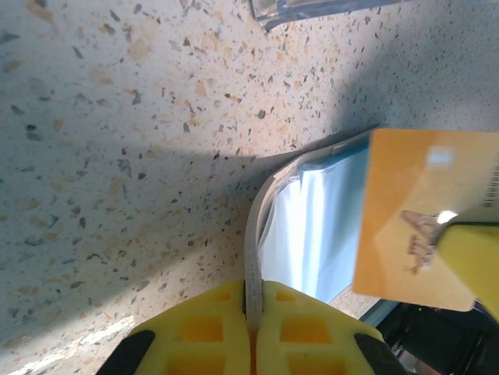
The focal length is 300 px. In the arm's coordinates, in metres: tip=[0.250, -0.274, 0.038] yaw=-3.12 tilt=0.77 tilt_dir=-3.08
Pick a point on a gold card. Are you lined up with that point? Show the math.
Gold card: at (413, 219)
Where the gripper would land if lowered vertically: (200, 256)
Gap right in the picture ≈ 0.081 m
Gap up in the picture ≈ 0.001 m
Picture right, in the arm's axes = (cos(yaw), sin(yaw)) = (cos(-3.12), sin(-3.12)) = (-1.000, -0.022)
Picture up, in the arm's axes = (-sin(yaw), cos(yaw)) = (0.022, -1.000)
Move = gap right · picture right + gap up · picture up = 0.081 · (-1.000, -0.022) + 0.001 · (0.022, -1.000) = (-0.081, -0.003) m
New position = tip + move = (0.250, -0.274) + (-0.081, -0.003) = (0.169, -0.277) m
Length of the move = √((-0.081)² + (-0.003)²) = 0.081 m
Lined up (within 0.02 m)? 0.081 ≥ 0.02, so no
